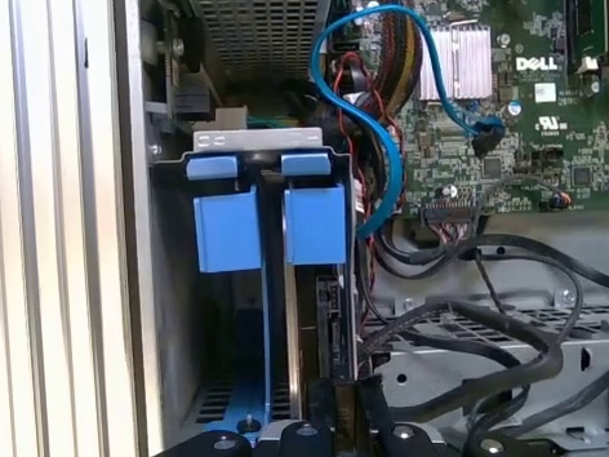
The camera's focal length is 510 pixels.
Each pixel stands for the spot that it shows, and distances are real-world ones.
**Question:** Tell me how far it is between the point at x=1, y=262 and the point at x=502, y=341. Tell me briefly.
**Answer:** Looks like 29.9 cm.

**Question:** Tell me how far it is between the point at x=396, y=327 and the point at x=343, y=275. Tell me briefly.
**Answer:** Looks like 9.2 cm.

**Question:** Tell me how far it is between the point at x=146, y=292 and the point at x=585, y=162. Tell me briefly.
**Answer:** Looks like 28.6 cm.

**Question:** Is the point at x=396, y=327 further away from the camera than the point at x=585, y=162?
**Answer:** no

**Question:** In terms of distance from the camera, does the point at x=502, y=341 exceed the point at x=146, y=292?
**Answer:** yes

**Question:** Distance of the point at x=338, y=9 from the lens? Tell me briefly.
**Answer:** 28.9 cm from the camera.

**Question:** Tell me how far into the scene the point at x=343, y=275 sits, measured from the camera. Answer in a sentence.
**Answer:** The camera is 18.4 cm from the point at x=343, y=275.

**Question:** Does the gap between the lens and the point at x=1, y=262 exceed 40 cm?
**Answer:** no

